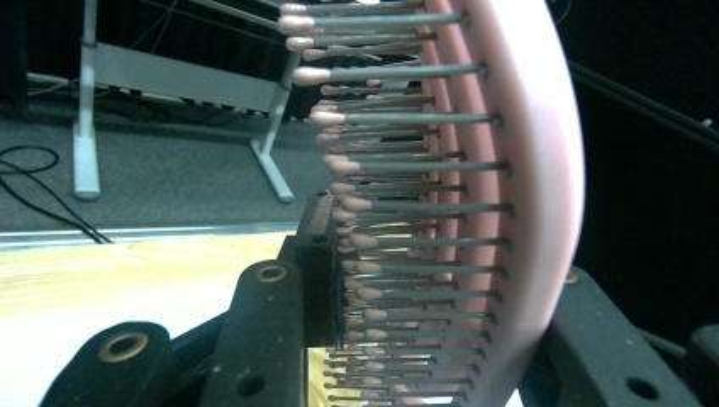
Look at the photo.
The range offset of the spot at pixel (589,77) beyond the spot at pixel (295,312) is 3 ft.
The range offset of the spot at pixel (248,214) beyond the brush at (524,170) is 5 ft.
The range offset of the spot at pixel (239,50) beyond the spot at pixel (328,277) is 5 ft.
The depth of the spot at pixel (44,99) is 5 ft.
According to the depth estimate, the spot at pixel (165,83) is 5 ft from the camera.
